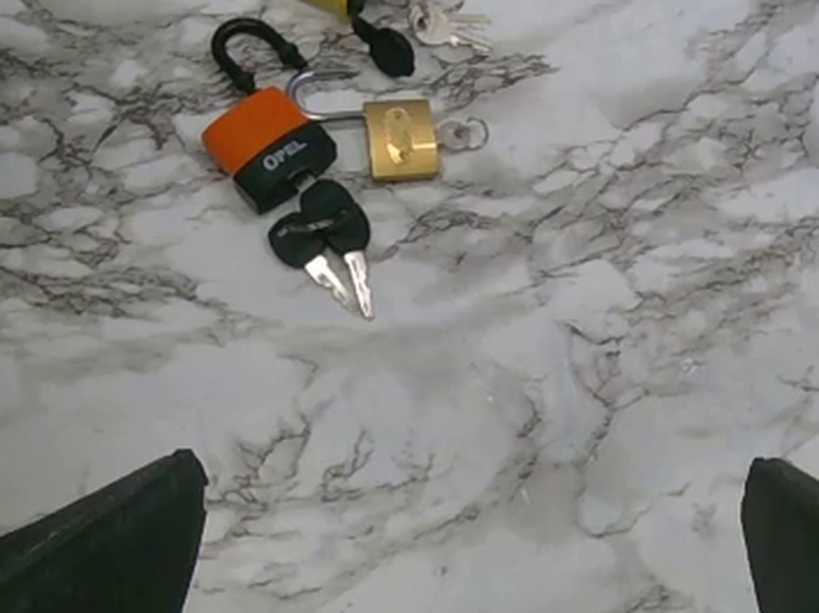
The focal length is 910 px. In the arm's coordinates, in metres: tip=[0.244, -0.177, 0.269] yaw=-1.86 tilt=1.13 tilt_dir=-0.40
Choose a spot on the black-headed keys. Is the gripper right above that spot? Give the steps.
Black-headed keys: at (315, 244)
Where the gripper would land: (360, 548)
Gap right in the picture ~ -0.027 m
Gap up in the picture ~ 0.132 m
Picture right, in the arm's axes = (cos(yaw), sin(yaw)) = (cos(-1.86), sin(-1.86)) = (-0.285, -0.958)
Picture up, in the arm's axes = (-sin(yaw), cos(yaw)) = (0.958, -0.285)
Move = gap right * picture right + gap up * picture up = -0.027 * (-0.285, -0.958) + 0.132 * (0.958, -0.285) = (0.134, -0.012) m
New position = tip + move = (0.244, -0.177) + (0.134, -0.012) = (0.378, -0.189) m
Length of the move = sqrt(0.134**2 + (-0.012)**2) = 0.135 m
Lined up (within 0.02 m)? 0.135 >= 0.02, so no
